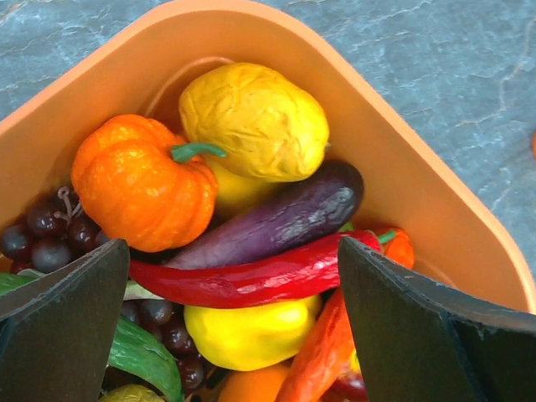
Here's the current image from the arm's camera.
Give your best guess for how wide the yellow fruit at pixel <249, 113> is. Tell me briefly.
About 6 cm.
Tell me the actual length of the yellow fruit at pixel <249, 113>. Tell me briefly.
Best guess, 9 cm.
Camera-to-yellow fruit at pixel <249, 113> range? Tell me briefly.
About 19 cm.
